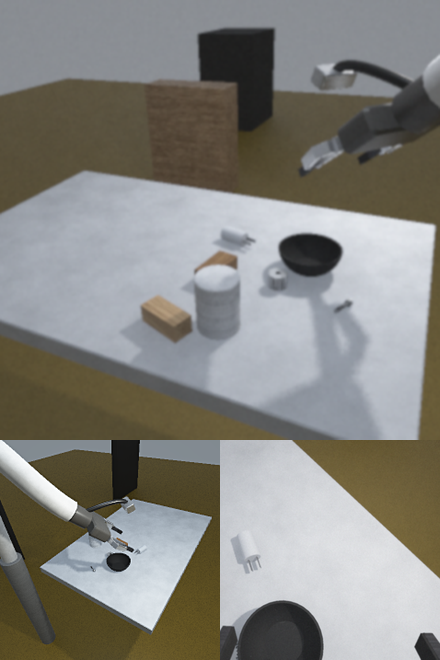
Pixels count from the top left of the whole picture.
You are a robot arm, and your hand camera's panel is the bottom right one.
* **the bowl at (281, 633) observed depth:** 23.6 cm.
* **proximity winner point (333, 646) vs point (406, 537):** Point (333, 646).
* **point (407, 502) distance from lens:** 115.8 cm.
* **direct distance the bowl at (281, 633)–point (407, 502):** 111.9 cm.
* **estimated depth of point (238, 597):** 25.0 cm.
* **point (434, 470) range from camera:** 126.8 cm.
* **Euclidean point (406, 537)–point (397, 475):** 43.0 cm.
